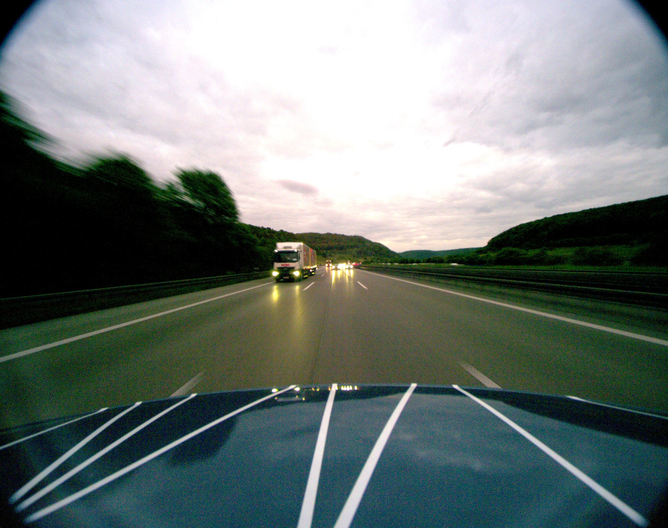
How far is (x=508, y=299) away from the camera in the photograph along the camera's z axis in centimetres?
1001

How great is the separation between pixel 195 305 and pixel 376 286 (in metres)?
11.1

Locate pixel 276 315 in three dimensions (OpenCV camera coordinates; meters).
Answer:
(-1.95, 1.64, 7.81)

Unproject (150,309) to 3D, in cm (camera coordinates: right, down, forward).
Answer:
(-737, 171, 938)

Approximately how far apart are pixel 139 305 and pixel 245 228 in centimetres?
2482

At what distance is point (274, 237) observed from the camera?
55.8 m

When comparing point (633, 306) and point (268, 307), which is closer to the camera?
point (633, 306)

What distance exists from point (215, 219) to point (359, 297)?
20162 mm

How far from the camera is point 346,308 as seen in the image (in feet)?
28.1

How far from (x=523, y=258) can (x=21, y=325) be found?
94.8m

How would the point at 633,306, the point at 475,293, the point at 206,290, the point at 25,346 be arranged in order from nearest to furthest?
the point at 25,346
the point at 633,306
the point at 475,293
the point at 206,290

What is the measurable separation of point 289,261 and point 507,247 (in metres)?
81.2

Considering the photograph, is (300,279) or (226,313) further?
(300,279)

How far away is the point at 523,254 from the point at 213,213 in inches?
3402

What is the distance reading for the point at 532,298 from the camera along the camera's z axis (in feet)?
33.7

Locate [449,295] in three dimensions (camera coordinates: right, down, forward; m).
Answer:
(5.79, 1.45, 11.90)

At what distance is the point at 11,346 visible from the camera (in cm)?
523

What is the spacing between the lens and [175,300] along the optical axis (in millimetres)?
11617

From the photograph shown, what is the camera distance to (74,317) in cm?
820

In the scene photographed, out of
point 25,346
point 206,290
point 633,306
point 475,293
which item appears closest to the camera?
point 25,346

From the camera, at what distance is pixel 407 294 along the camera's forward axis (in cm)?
1246

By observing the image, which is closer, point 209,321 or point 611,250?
point 209,321

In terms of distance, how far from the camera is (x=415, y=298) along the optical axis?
10.9 metres
